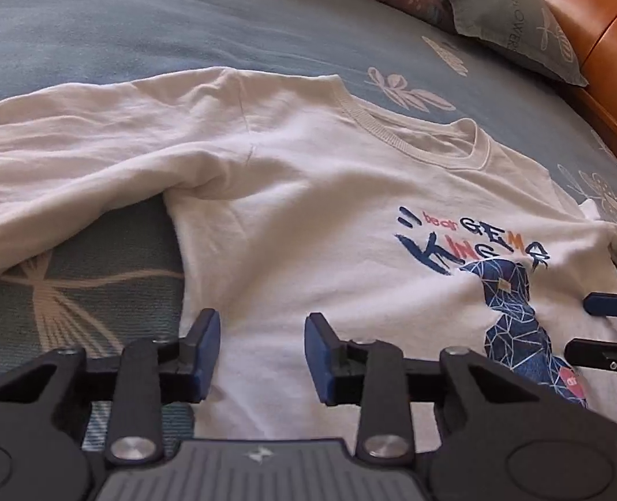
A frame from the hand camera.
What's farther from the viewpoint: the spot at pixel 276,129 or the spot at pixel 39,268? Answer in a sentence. Ranking the spot at pixel 276,129 and the spot at pixel 39,268 by depth, the farther comes out as the spot at pixel 276,129.
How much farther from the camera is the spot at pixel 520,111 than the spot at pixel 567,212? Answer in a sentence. Compared with the spot at pixel 567,212, the spot at pixel 520,111 is farther from the lens by 22.5 cm.
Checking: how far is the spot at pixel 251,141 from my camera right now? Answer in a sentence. Seen from the camera, the spot at pixel 251,141 lies at a depth of 25.3 cm.
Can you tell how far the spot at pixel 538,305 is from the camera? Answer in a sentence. The distance from the camera to the spot at pixel 538,305 is 27.2 cm.
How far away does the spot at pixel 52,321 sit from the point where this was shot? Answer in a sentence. The distance between the lens and the spot at pixel 52,321 is 13.8 cm.
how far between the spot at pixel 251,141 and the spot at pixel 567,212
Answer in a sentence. Going straight from the spot at pixel 251,141 to the spot at pixel 567,212 covers 34.7 cm.
